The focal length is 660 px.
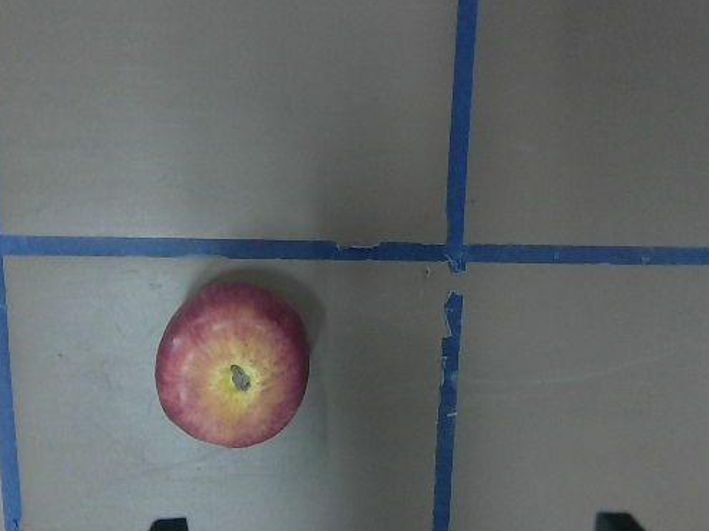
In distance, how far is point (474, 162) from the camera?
0.348m

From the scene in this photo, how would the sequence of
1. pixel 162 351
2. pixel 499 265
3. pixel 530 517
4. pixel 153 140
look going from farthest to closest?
pixel 530 517
pixel 499 265
pixel 153 140
pixel 162 351

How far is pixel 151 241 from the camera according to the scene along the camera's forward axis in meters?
0.341

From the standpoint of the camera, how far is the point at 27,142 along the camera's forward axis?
32.8 centimetres

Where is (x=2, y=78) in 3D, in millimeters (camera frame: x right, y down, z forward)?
(-171, -91, 322)

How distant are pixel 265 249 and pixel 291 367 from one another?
74 mm

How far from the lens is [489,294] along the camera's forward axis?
36.1 cm

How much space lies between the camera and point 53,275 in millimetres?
340

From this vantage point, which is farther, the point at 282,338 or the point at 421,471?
the point at 421,471

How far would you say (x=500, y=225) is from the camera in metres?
0.355

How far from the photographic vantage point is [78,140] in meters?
0.330

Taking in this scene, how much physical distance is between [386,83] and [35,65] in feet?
0.563

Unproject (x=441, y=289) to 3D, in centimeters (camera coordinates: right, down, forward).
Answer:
(4.7, 1.3, 35.9)

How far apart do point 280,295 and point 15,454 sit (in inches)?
6.70

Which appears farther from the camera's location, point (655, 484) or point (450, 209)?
point (655, 484)

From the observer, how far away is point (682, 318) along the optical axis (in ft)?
1.222

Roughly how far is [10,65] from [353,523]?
30.2 centimetres

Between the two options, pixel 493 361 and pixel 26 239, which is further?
pixel 493 361

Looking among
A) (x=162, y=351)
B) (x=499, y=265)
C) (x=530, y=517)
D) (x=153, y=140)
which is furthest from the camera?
(x=530, y=517)

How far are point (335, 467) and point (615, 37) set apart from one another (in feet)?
0.888

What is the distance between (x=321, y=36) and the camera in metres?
0.331

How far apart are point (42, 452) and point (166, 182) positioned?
16.5cm

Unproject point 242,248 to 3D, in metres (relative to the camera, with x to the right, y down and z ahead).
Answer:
(-0.058, -0.009, 0.346)
